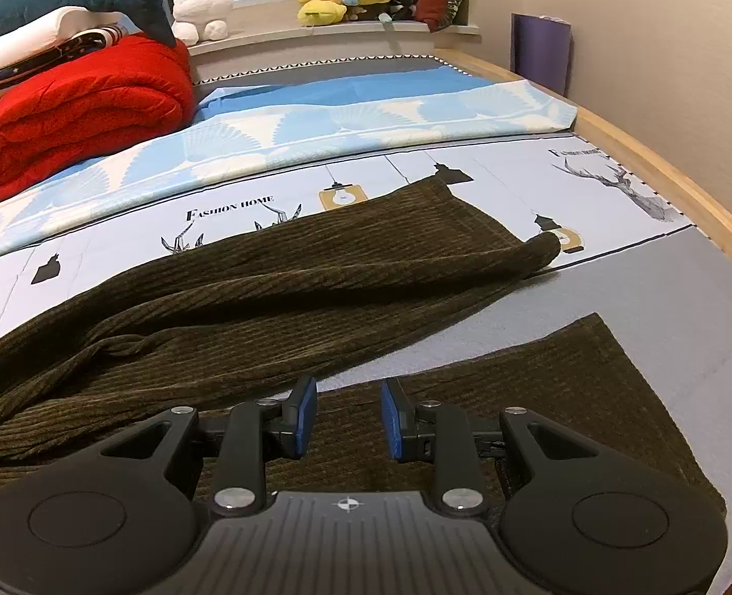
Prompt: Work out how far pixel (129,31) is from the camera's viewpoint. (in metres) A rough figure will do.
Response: Relative to the camera, pixel (129,31) sits at a depth of 0.71 m.

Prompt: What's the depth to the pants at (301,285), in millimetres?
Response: The estimated depth of the pants at (301,285) from the camera is 344 mm.

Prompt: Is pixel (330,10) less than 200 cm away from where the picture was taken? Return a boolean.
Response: True

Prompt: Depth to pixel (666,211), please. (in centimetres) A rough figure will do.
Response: The distance between the lens and pixel (666,211) is 49 cm.

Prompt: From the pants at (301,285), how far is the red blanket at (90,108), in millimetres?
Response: distance from the pants at (301,285) to the red blanket at (90,108) is roughly 700 mm

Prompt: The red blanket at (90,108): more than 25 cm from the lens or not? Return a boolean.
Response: True

